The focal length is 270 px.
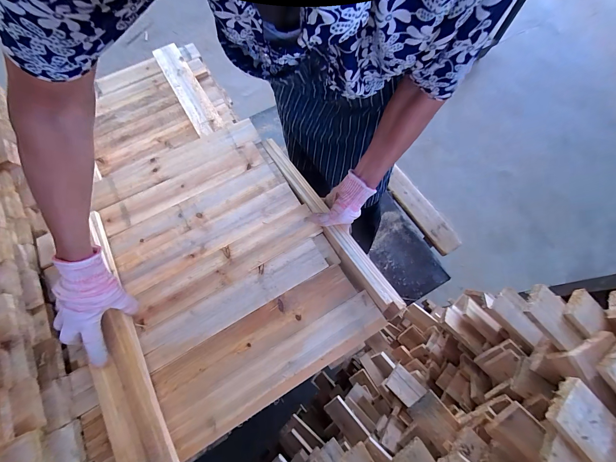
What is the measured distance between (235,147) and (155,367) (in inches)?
18.87

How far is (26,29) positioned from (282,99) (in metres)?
0.468

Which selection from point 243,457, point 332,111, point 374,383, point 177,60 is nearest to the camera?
point 332,111

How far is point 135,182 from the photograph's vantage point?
2.023 feet

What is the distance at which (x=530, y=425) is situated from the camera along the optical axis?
0.439 m

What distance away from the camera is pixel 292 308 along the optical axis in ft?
1.635

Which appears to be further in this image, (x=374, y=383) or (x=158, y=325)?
(x=374, y=383)

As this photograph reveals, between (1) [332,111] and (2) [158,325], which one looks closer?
(2) [158,325]

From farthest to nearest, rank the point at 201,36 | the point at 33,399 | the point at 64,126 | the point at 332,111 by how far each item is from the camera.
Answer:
the point at 201,36 → the point at 332,111 → the point at 33,399 → the point at 64,126

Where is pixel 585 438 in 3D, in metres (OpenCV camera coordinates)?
(0.354, 0.265, 0.346)

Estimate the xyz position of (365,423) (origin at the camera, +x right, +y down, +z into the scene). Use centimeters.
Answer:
(19.1, 64.4, 90.9)

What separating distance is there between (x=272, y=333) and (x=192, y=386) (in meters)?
0.155

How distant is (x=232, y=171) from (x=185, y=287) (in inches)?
10.72

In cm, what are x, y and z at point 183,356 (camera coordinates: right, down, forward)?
(-21.8, 22.0, 47.5)

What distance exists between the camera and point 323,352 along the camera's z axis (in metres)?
0.467

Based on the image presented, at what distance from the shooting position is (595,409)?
363 millimetres

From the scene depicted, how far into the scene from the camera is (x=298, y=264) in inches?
20.92

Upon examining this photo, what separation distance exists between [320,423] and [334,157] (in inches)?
39.76

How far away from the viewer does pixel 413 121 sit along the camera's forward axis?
0.419 metres

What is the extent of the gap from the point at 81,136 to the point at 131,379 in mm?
371

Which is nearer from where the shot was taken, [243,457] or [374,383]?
[374,383]

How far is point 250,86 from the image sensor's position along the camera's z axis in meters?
2.347

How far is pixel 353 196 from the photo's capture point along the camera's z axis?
0.516 meters
